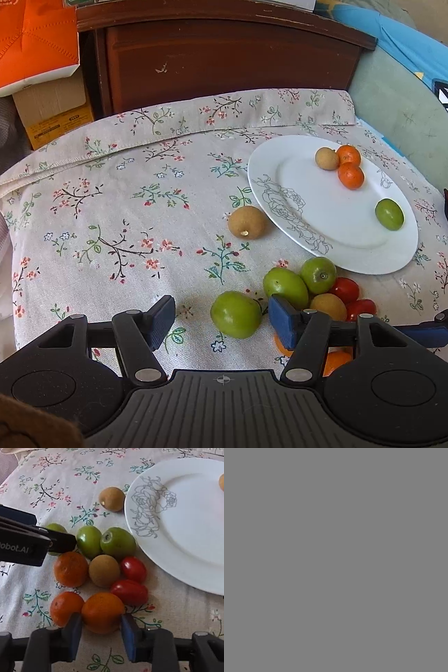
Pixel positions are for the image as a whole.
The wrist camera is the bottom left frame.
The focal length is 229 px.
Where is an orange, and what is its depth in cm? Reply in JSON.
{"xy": [102, 611], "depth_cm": 14.5}
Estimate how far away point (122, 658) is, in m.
0.166
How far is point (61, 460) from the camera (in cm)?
34.5
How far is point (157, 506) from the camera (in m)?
0.239
